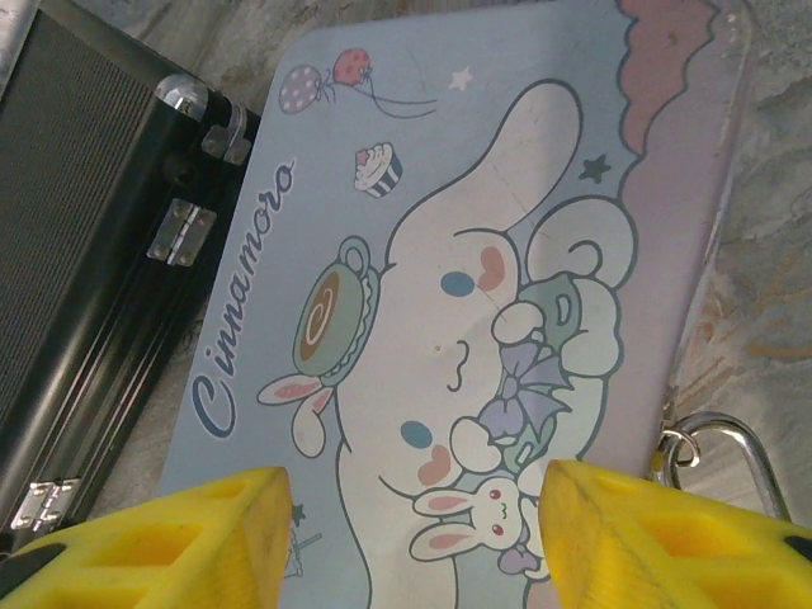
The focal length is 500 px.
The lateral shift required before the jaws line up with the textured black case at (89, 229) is 14.5 centimetres left.
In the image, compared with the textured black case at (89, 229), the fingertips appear lower.
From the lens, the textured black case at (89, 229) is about 22.2 centimetres away.
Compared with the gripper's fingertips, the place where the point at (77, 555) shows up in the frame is lower.
